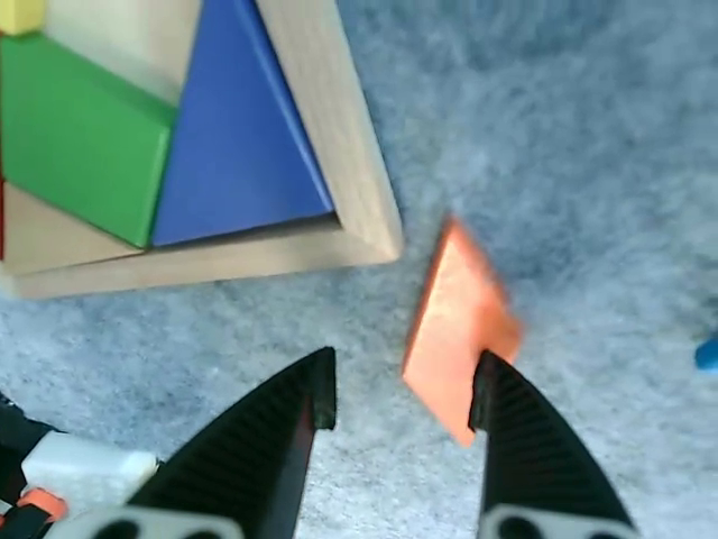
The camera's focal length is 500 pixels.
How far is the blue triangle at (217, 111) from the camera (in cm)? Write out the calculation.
Physical size ~ 4.1 cm
Opposite edges: (199, 22), (243, 231)
Size in the image = sqrt((243 - 199)**2 + (231 - 22)**2) = 214 px
Distance from the camera = focal length * physical size / size in the image = 500 * 4.1 / 214 = 9.6 cm
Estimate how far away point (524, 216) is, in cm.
10.4
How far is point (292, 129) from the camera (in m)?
0.094
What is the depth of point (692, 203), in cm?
9.5
